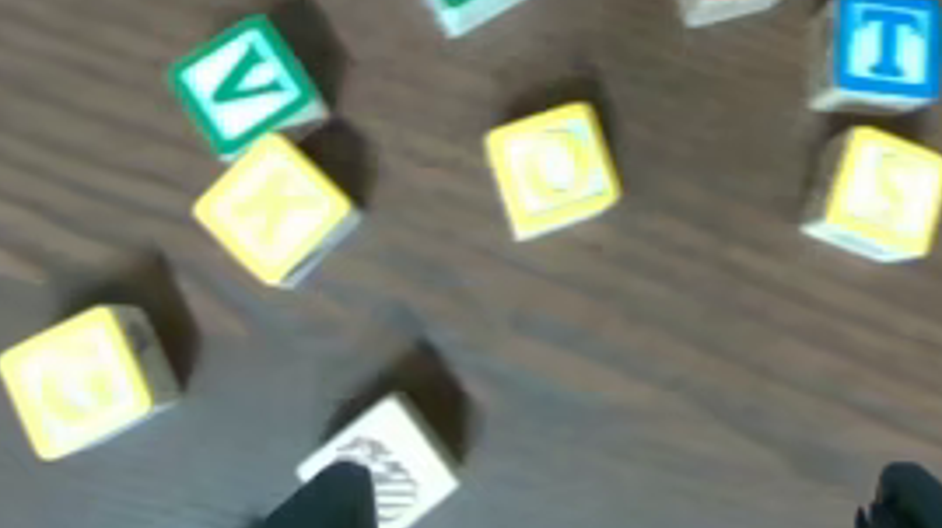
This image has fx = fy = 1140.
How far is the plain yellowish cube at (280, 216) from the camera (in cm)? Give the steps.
Real size ≈ 3.4 cm
Edge pixels: (231, 167), (320, 256)
Size in the image = √((320 − 231)² + (256 − 167)²) = 126 px
Depth = focal length × real size / size in the image = 1140 × 3.4 / 126 = 30.8 cm
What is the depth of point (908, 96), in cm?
32.6
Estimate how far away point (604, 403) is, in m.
0.33
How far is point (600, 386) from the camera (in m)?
0.33
